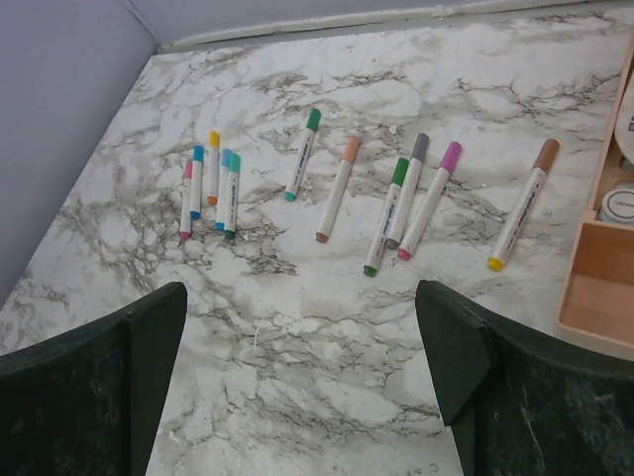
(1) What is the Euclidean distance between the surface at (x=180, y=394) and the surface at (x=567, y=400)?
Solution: 0.42m
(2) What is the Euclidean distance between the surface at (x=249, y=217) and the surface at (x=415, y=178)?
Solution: 0.20m
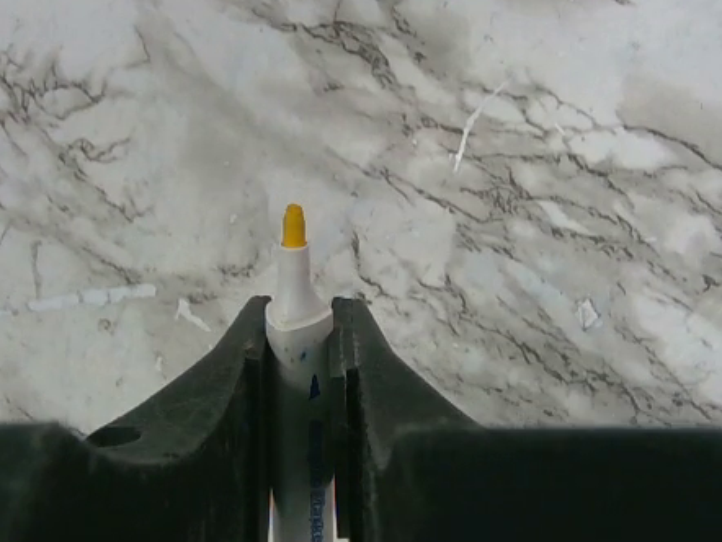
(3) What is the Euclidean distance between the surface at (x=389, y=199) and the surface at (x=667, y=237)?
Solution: 0.10m
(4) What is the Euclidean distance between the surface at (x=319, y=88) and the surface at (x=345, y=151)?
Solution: 0.03m
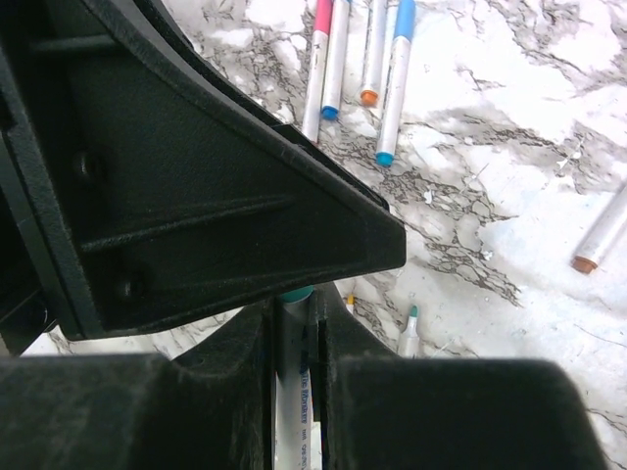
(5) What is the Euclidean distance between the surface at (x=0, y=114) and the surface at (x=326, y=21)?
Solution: 0.28m
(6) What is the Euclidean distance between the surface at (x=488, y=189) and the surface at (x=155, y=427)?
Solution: 0.27m
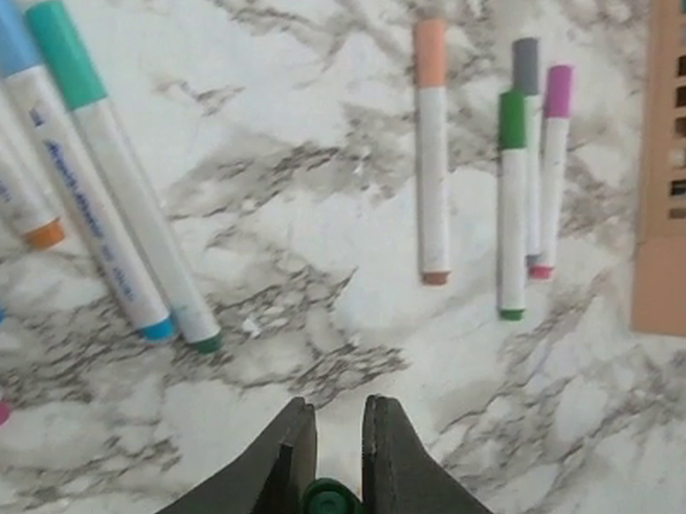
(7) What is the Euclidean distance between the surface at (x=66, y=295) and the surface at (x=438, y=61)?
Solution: 0.20m
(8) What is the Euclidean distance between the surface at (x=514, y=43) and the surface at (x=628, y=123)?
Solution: 0.14m
